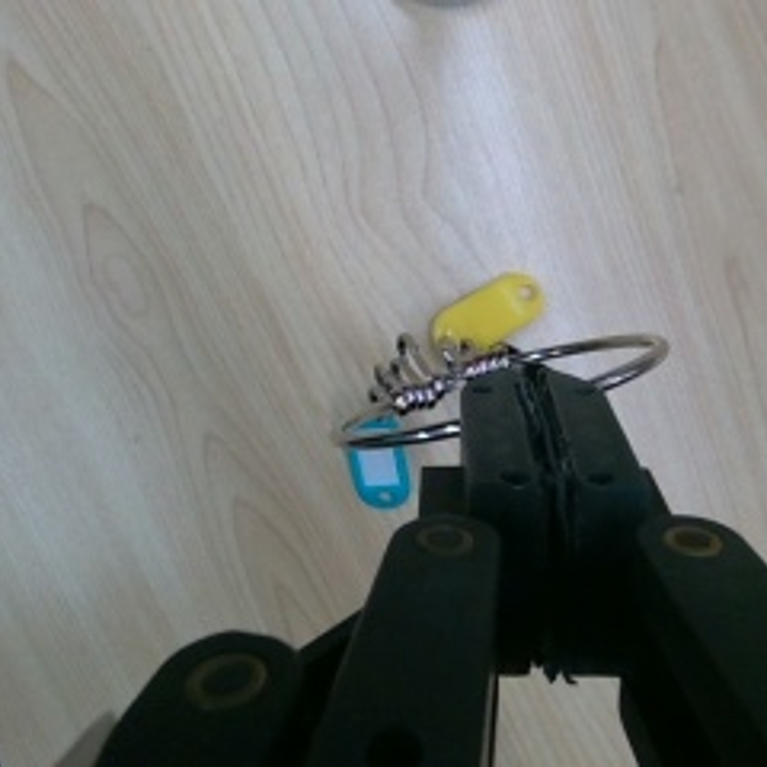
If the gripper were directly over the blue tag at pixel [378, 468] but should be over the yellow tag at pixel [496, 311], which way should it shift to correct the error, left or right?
right

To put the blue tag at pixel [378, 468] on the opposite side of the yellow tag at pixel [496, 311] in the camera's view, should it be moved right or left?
right

